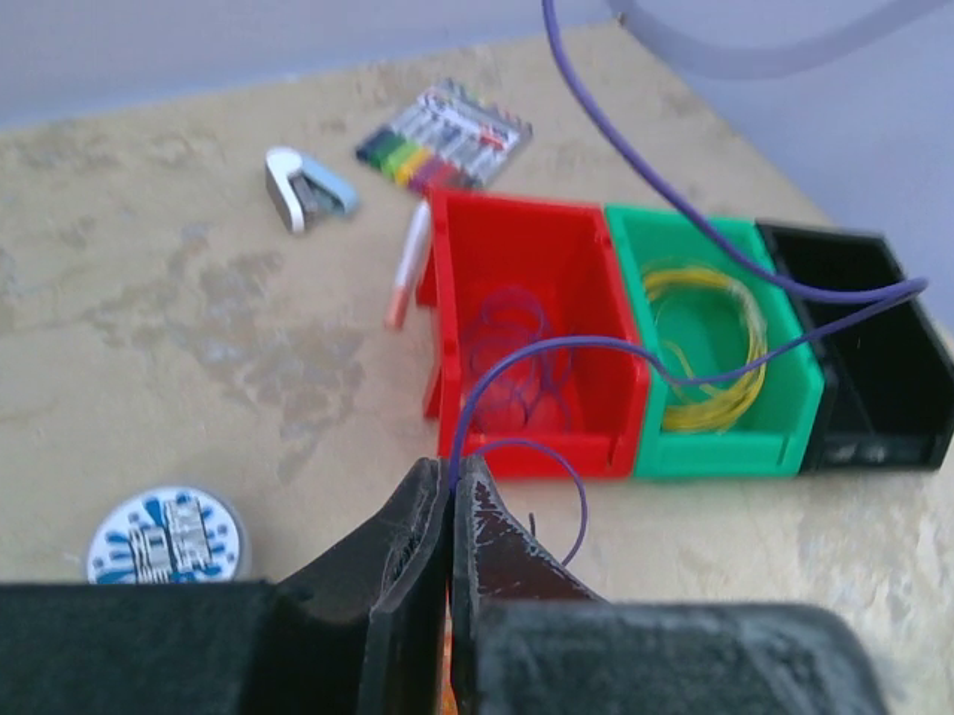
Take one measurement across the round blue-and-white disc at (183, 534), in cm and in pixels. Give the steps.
Actual span ≈ 5.9 cm
Endpoints: (94, 534), (243, 534)
Span in pixels = 243 − 94 = 149 px
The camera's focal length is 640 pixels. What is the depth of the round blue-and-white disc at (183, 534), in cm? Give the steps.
Distance from the camera = focal length × actual span ÷ span in pixels = 640 × 5.9 ÷ 149 = 25.3 cm
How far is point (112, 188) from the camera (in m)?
0.448
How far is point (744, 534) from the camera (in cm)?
42.0
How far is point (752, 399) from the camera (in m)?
0.419
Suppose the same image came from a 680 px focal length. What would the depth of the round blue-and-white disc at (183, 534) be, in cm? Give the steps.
Distance from the camera = focal length × actual span ÷ span in pixels = 680 × 5.9 ÷ 149 = 26.9 cm
